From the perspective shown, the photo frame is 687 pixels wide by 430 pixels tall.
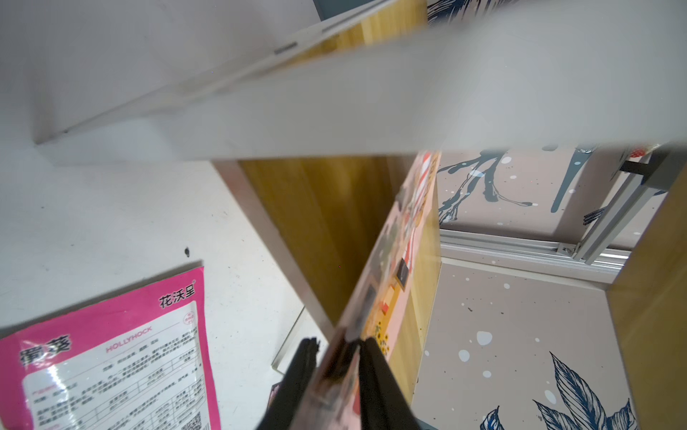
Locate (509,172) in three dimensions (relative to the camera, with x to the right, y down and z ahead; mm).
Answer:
(360, -74, 509)

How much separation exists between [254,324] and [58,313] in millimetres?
159

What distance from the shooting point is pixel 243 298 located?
25.4cm

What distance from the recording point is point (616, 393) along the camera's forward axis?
448 mm

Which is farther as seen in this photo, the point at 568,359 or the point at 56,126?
the point at 568,359

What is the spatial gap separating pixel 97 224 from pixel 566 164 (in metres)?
0.654

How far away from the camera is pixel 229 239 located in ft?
0.767

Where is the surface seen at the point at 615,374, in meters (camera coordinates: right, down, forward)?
(0.529, 0.293, 0.460)

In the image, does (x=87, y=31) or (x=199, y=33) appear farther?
(x=199, y=33)

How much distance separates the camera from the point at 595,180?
450mm

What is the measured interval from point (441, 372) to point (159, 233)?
0.641 meters

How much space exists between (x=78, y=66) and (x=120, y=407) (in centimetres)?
21.1

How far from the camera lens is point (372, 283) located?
0.099 metres

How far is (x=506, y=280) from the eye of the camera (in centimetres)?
61.1

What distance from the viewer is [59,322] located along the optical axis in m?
0.141

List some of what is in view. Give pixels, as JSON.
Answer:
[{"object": "bag", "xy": [407, 238]}]

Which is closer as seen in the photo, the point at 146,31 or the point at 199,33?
the point at 146,31

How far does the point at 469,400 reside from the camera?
52.6 cm
